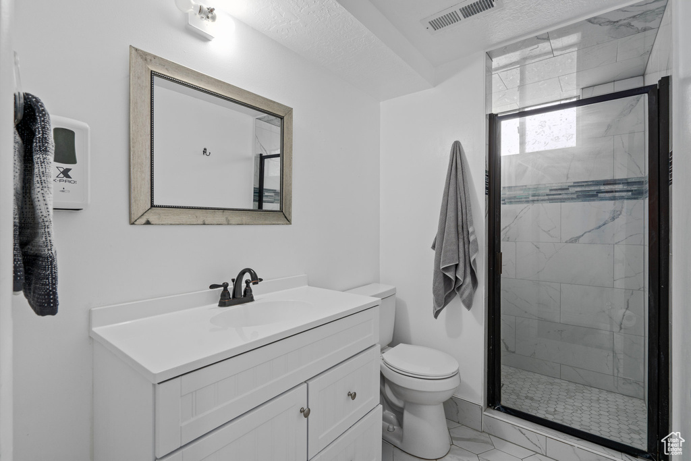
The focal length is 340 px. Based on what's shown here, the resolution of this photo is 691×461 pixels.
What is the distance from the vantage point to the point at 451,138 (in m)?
2.14

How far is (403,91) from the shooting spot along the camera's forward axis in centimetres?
228

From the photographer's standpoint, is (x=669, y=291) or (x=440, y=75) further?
(x=440, y=75)

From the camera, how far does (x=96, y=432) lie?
3.50ft

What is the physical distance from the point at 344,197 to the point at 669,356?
69.9 inches

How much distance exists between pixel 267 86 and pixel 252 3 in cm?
35

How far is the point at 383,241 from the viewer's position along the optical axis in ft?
8.04

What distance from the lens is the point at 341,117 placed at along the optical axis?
2.10 meters

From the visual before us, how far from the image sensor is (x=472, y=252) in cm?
198

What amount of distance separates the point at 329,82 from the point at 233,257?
3.93 ft

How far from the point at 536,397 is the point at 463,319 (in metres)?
0.58

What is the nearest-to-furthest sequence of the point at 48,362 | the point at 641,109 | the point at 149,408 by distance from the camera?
the point at 149,408 < the point at 48,362 < the point at 641,109

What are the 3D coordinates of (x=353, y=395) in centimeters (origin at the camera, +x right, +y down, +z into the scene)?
(3, 65, 133)

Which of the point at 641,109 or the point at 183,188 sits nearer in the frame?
the point at 183,188

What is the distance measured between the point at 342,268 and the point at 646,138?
170 cm

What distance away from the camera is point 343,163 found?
83.0 inches

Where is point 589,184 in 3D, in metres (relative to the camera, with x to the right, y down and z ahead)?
(1.31, -0.25, 1.80)

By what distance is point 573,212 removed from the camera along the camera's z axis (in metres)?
1.85

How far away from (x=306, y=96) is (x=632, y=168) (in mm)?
1713

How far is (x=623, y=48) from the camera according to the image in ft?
5.86

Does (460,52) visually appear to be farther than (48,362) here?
Yes

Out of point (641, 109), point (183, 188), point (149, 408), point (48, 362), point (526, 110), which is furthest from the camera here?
point (526, 110)

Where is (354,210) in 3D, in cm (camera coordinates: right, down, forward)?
(6, -13, 221)
